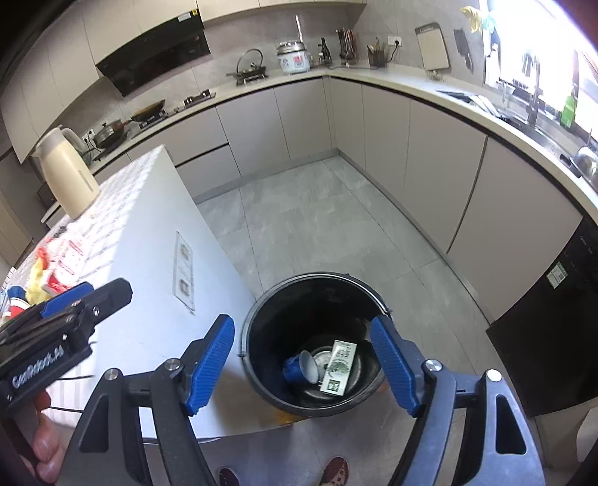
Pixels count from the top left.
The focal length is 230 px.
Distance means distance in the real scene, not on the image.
Going straight from the point at x=307, y=109 to the point at x=276, y=185 covers 0.7 m.
Going straight from the point at x=261, y=83 to the point at x=456, y=157 covers 1.4 m.
Going straight from the point at x=403, y=128 to the point at x=449, y=88 covers 0.4 m.
The z-distance from the camera to the point at x=449, y=88 is 0.8 m.
The estimated depth of the point at x=276, y=185 from the camera is 1.8 m.
In camera coordinates, the point at x=307, y=109 has a depth of 1.5 m.
Depth comparison of the point at x=261, y=83 and the point at x=456, y=157: the farther is the point at x=261, y=83.
